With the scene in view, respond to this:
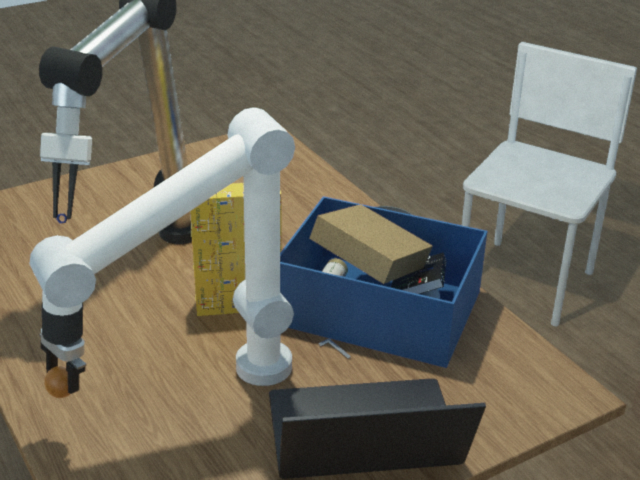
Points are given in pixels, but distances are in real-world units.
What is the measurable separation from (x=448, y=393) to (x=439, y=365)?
0.087m

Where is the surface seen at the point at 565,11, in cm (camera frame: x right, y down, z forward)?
(153.2, -142.6, 629.1)

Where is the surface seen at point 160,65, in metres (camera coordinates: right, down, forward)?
(-0.354, -0.387, 2.237)

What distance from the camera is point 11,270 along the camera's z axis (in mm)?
2422

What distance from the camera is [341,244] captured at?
2169 millimetres

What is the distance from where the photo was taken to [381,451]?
182.9cm

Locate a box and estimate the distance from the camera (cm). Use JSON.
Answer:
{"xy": [371, 243], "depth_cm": 214.9}

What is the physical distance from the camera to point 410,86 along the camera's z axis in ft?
17.423

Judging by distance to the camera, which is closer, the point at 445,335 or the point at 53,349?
the point at 53,349

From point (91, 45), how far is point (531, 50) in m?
1.993

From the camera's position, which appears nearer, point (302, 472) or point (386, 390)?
point (302, 472)

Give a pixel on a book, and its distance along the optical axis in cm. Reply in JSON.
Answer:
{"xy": [424, 276], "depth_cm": 222.1}

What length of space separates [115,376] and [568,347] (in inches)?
75.08

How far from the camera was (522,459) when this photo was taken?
195.1 cm

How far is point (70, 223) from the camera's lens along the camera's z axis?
260.3 centimetres

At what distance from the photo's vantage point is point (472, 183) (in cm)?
353.2

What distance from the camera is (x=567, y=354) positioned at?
3474mm

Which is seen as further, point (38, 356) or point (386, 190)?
point (386, 190)

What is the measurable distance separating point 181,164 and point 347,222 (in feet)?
1.540
